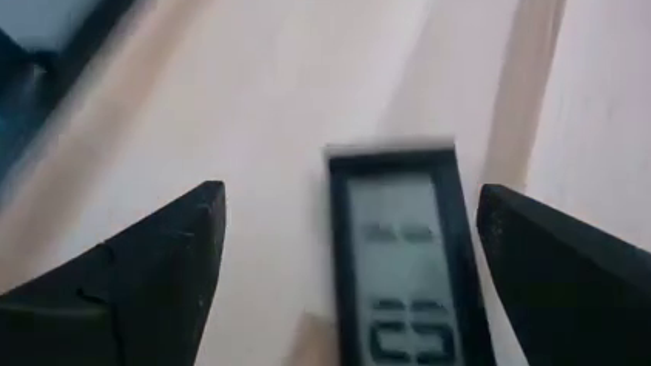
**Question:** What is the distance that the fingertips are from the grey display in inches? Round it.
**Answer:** 1 in

